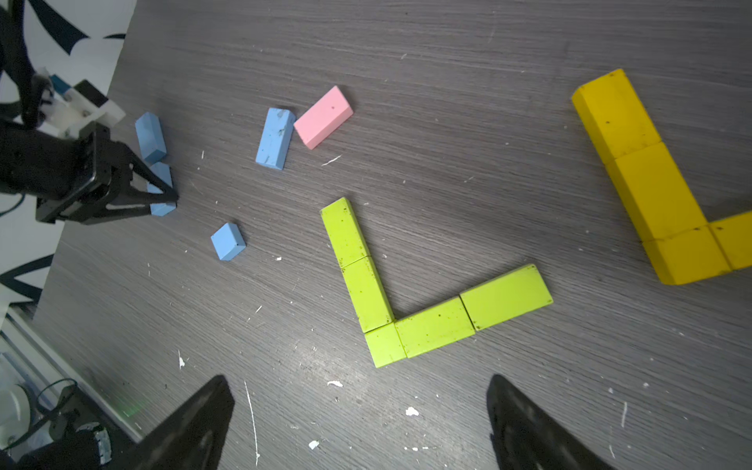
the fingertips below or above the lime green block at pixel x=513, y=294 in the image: Below
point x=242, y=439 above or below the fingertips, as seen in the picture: Below
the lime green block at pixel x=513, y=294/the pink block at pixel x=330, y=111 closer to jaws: The lime green block
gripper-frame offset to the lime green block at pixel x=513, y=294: 115 millimeters right, 42 millimeters down, 104 millimeters forward
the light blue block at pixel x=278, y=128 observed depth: 294 millimeters
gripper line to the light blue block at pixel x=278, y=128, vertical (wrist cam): 58 millimeters up
